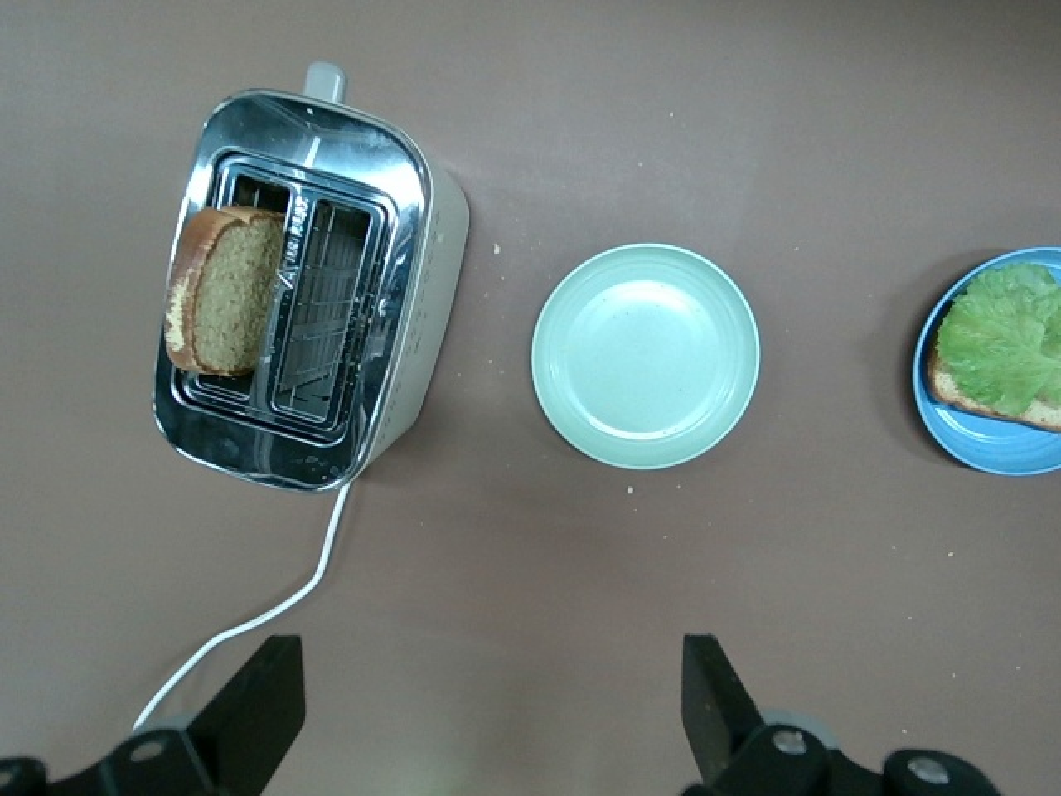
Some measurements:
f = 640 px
Q1. checking depth order, the toaster or the plate at (647, 335) nearer the camera?
A1. The toaster

Q2. Wider than 20 in? I mean the plate at (647, 335).
A2. No

Q3. At what distance from the camera does the slice at (226, 261) appear in inches?
A3. 14.7 in

